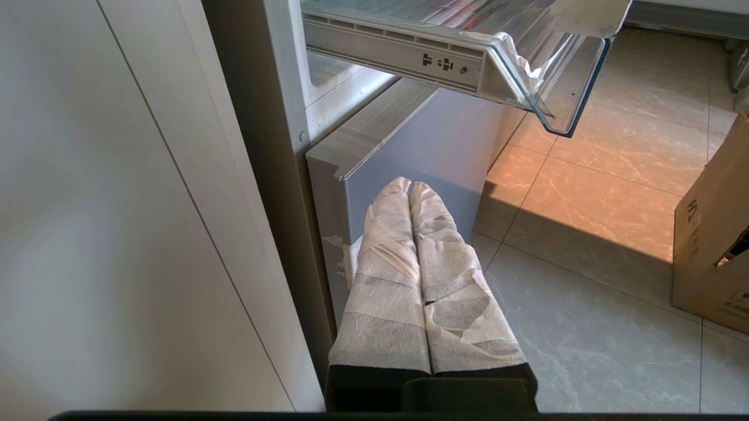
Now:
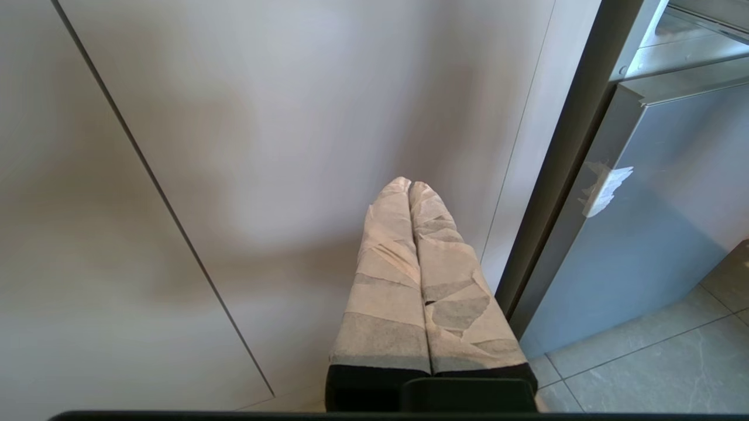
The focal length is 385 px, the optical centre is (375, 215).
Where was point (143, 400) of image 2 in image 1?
out of view
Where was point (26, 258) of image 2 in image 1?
out of view
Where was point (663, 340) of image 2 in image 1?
[582, 328]
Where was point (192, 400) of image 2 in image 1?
out of view
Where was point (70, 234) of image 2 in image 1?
out of view
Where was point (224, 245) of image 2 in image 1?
hidden
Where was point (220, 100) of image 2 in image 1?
out of view
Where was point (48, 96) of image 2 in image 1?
out of view
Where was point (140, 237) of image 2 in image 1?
out of view
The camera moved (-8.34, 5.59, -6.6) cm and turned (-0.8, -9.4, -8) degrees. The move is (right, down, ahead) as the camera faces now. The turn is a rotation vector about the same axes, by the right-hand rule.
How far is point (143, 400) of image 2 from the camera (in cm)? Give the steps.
In image 1: out of view, so can't triangulate
Depth ≈ 72.3 cm
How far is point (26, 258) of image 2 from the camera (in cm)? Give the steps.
In image 1: out of view, so can't triangulate
Depth ≈ 42.4 cm
